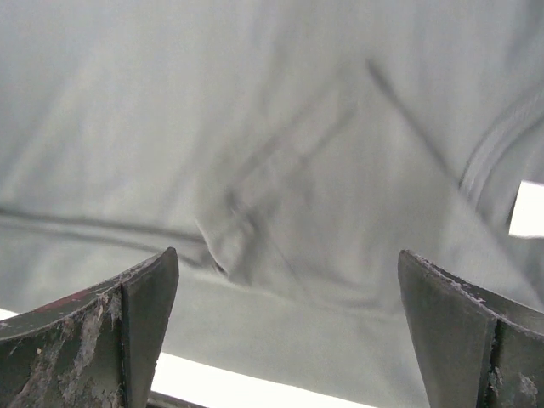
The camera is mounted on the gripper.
Which one is less deep in the scene, the spot at pixel 263,377 or the spot at pixel 473,253? Use a full sentence.
In the comparison between the spot at pixel 263,377 and the spot at pixel 473,253, the closer to the camera is the spot at pixel 473,253.
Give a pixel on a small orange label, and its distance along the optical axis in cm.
No small orange label in view, so I can't say.
From where this photo was taken, how far away is the cloth at 149,110? Use a full sentence.
The camera sees the cloth at 149,110 at a depth of 27.0 centimetres.
How far off is the spot at pixel 219,373 from whoever took this picture? Use a full sentence.
In camera coordinates, the spot at pixel 219,373 has a depth of 27.1 centimetres.
